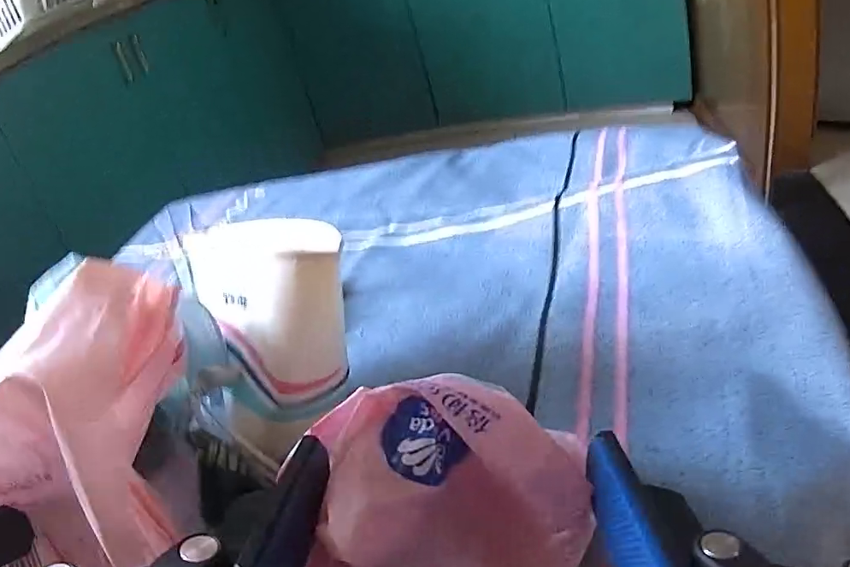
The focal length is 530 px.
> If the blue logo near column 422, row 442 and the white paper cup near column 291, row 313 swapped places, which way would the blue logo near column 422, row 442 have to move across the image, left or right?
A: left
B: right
A
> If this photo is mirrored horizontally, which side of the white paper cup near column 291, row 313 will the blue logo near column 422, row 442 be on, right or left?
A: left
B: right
A
